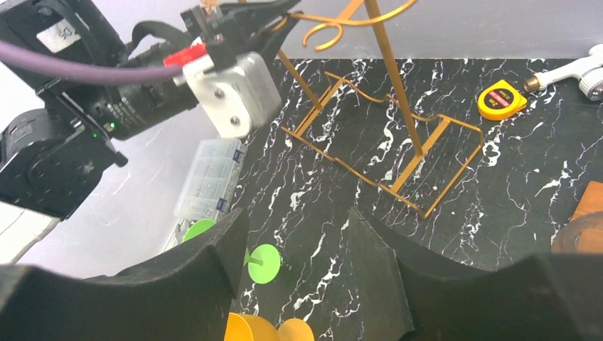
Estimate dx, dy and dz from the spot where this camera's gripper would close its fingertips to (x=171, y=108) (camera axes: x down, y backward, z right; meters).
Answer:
(-0.075, -0.112, -0.109)

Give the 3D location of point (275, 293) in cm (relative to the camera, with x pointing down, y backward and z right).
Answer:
(21.7, -55.6, -4.8)

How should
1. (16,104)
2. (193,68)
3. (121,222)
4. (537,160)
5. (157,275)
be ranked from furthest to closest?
1. (121,222)
2. (16,104)
3. (537,160)
4. (193,68)
5. (157,275)

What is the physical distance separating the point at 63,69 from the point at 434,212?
47.4 centimetres

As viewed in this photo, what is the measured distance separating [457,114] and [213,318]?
0.54 meters

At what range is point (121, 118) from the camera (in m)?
0.25

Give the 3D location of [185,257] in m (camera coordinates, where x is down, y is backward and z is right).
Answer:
(0.023, -0.085, -0.032)

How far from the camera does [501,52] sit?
20.43 inches

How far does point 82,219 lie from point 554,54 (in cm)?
92.8

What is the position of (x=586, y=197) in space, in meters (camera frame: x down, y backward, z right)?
(0.030, -0.378, 0.352)

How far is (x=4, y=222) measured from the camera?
229mm

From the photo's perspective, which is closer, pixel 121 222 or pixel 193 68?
pixel 193 68

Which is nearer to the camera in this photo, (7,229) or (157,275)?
(157,275)

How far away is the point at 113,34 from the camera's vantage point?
0.23 m

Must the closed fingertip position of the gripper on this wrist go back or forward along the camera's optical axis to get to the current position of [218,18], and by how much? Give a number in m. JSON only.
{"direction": "forward", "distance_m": 0.071}

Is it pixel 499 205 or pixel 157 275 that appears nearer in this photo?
pixel 157 275

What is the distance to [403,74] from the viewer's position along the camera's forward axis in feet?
2.01

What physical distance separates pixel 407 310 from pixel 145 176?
0.78m

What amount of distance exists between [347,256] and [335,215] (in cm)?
7.6

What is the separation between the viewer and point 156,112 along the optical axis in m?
0.26

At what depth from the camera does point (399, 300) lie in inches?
2.91

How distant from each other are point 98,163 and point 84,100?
5.1cm

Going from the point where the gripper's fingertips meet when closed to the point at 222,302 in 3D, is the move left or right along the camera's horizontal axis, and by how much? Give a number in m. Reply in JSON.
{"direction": "left", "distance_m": 0.025}

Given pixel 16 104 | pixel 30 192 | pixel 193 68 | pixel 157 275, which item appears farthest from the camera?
pixel 16 104

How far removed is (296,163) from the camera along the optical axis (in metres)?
0.65

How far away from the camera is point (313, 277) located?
53.3 centimetres

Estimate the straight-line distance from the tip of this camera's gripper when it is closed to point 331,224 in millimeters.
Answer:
419
